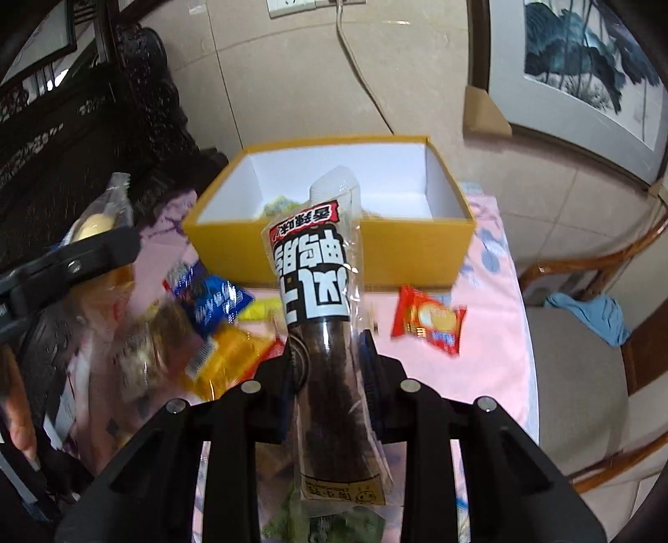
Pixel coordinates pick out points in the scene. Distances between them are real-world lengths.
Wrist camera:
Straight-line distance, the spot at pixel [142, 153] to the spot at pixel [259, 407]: 64.2 centimeters.
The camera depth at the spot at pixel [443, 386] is 23.2 centimeters.
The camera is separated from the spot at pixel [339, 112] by 42.5 centimeters.
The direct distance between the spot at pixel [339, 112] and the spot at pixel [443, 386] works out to 48.0 centimeters.
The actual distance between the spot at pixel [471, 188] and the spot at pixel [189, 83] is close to 66.3 centimeters.
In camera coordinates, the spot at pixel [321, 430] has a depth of 7.9 centimeters.
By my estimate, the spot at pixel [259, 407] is 7.1 centimeters from the camera.
